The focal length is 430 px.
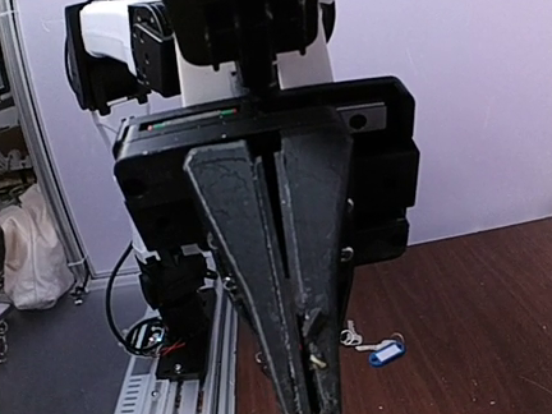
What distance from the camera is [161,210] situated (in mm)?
144

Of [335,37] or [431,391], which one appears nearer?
[431,391]

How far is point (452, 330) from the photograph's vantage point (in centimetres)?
51.8

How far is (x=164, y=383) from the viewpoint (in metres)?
0.519

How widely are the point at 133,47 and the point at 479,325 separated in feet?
1.676

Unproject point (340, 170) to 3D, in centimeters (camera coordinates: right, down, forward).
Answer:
(1.7, -1.0, 11.4)

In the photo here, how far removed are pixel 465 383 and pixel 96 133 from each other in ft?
2.225

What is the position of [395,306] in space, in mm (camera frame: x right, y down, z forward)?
(168, 140, 588)

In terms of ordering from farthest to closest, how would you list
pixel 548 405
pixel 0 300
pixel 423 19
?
pixel 0 300 → pixel 423 19 → pixel 548 405

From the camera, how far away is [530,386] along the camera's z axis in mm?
402

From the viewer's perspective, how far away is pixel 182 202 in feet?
0.470

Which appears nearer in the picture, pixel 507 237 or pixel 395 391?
pixel 395 391

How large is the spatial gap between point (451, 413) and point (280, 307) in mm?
405

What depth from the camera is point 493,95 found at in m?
0.702

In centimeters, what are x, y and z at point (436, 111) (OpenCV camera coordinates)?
(27.8, -16.9, 71.3)

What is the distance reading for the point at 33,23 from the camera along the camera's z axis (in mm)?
620

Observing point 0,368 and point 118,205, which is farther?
point 118,205

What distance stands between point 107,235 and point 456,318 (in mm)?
622

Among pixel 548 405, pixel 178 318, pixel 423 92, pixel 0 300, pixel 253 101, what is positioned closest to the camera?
pixel 253 101

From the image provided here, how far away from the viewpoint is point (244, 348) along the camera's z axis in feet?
1.858

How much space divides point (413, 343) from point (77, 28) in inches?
21.05

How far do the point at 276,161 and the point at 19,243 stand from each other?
2.452 ft

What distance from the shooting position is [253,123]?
129 mm
